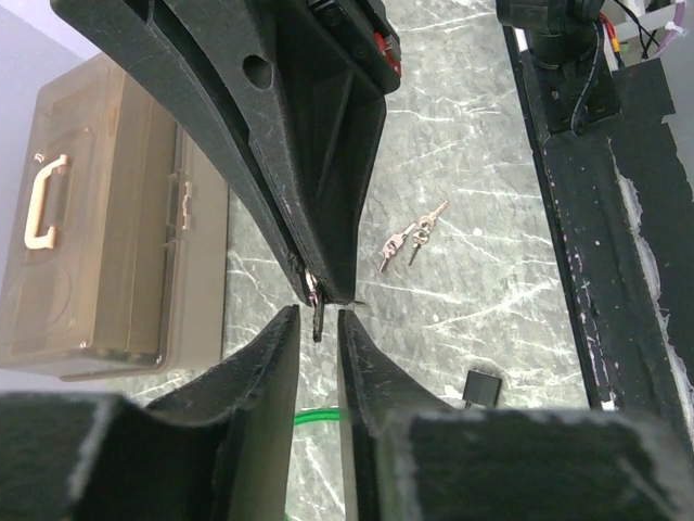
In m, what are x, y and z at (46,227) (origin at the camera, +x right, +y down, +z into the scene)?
(-0.370, -0.041, 0.564)

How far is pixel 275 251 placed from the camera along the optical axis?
0.528 ft

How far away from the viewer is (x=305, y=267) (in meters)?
0.161

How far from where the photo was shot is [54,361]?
51.9 cm

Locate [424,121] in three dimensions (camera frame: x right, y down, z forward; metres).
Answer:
(0.098, -0.176, 0.595)

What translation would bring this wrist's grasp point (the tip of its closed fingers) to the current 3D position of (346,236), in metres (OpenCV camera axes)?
(0.009, -0.027, 0.019)

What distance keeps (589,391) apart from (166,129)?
0.597m

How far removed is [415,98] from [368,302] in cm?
27.2

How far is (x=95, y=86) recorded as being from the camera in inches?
23.66

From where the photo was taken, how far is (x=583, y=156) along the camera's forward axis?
490 millimetres

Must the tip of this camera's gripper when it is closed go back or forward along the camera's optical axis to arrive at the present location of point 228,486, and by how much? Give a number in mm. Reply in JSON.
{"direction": "back", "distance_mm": 93}

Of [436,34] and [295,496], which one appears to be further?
[436,34]

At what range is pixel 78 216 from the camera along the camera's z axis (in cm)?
54.7

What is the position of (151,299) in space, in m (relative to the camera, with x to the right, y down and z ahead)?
(-0.240, 0.047, 0.567)

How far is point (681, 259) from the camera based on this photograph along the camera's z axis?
0.427 m

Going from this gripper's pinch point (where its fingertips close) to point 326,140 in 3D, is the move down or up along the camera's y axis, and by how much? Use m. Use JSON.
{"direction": "up", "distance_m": 0.059}

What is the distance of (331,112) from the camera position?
0.161 meters

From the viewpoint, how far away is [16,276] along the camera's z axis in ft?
1.852

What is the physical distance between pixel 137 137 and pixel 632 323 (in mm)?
596

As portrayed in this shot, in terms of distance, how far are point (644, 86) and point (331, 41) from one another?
46.4 centimetres

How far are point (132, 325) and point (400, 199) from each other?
1.158ft

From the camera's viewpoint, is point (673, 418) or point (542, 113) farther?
point (542, 113)

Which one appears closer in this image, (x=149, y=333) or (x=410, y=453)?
(x=410, y=453)

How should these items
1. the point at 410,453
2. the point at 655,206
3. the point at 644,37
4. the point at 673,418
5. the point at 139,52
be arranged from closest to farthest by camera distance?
1. the point at 410,453
2. the point at 139,52
3. the point at 673,418
4. the point at 655,206
5. the point at 644,37

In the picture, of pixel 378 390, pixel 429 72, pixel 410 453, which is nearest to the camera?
pixel 410 453

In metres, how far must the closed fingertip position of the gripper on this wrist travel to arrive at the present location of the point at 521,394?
0.381

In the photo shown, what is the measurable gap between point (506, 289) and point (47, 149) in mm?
603
